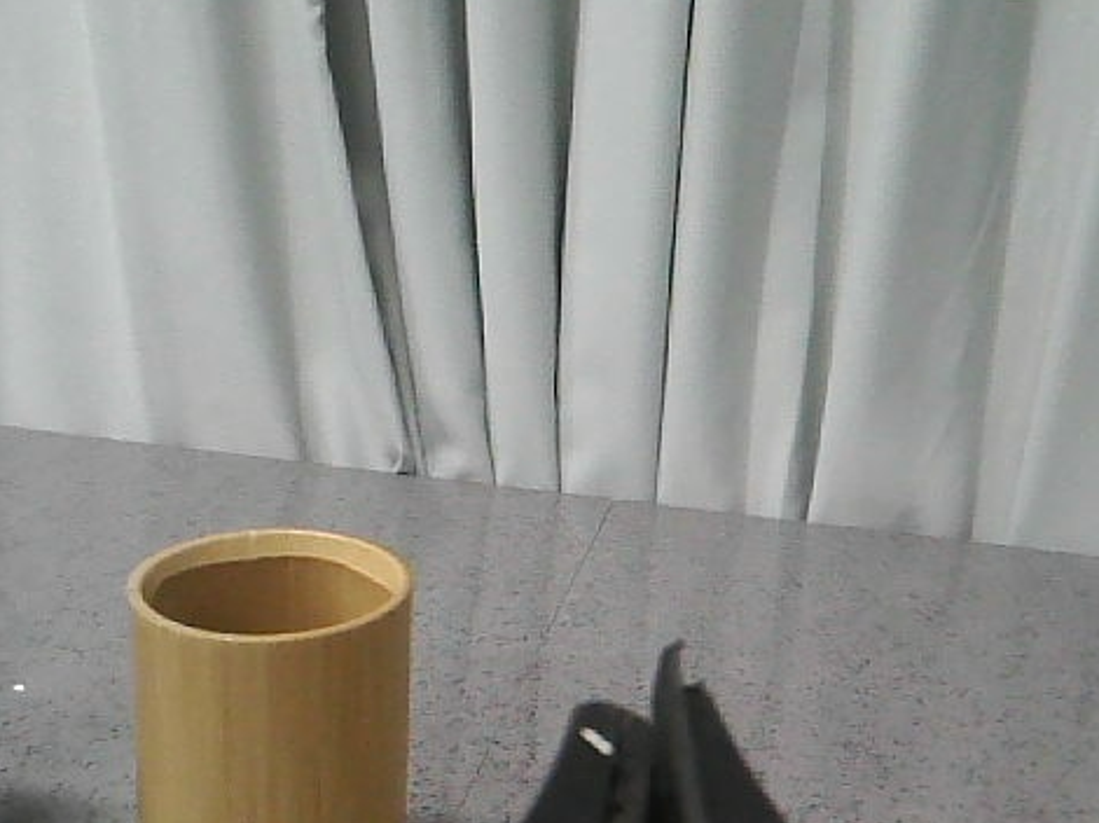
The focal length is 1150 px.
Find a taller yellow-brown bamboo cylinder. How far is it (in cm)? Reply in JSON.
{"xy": [307, 674], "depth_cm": 31.9}
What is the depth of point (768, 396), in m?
0.807
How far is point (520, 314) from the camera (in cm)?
79.9
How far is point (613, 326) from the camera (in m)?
0.789
